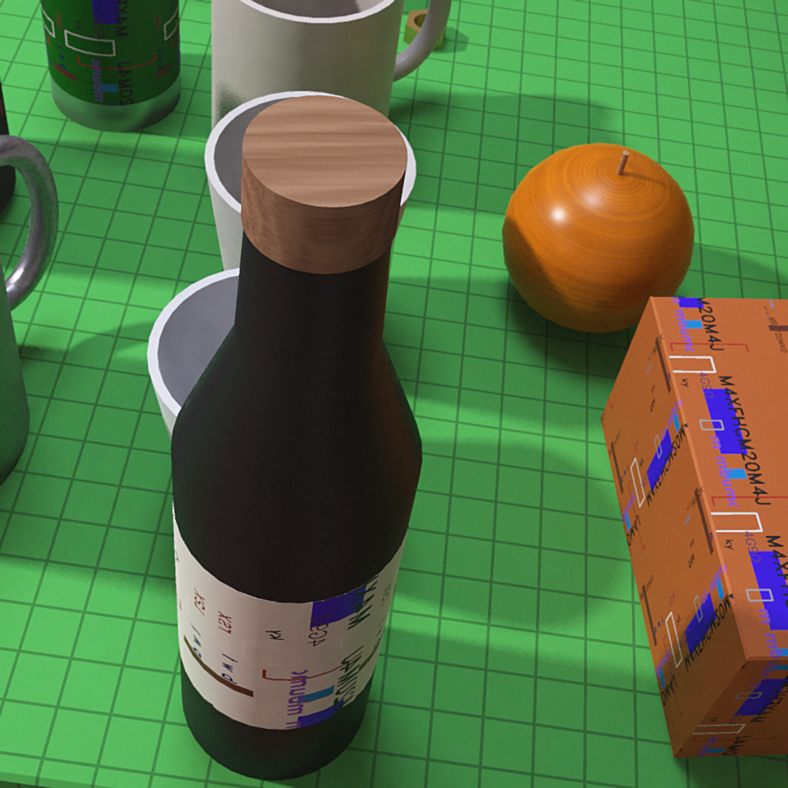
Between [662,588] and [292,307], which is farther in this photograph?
[662,588]

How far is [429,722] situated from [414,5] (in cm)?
38.6

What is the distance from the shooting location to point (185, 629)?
1.136 feet

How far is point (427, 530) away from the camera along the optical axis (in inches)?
17.89

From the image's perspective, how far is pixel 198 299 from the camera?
0.41 m

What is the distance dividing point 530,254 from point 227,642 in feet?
0.72

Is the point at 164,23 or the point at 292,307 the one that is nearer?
the point at 292,307

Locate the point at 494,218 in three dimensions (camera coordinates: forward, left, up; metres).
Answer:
(0.557, -0.044, 0.077)

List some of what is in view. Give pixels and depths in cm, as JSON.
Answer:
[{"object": "bottle", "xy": [296, 451], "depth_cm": 26.9}]

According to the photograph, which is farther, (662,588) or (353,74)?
(353,74)

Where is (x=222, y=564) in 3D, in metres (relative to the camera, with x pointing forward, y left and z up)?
(0.297, 0.040, -0.040)

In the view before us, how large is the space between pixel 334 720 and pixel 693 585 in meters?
0.12

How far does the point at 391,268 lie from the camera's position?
0.53 metres

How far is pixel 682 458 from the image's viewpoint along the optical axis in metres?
0.41

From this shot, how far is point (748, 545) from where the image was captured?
378 mm

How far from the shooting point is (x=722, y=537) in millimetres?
379

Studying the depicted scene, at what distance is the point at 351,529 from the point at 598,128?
37.0 cm

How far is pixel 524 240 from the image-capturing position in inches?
19.11
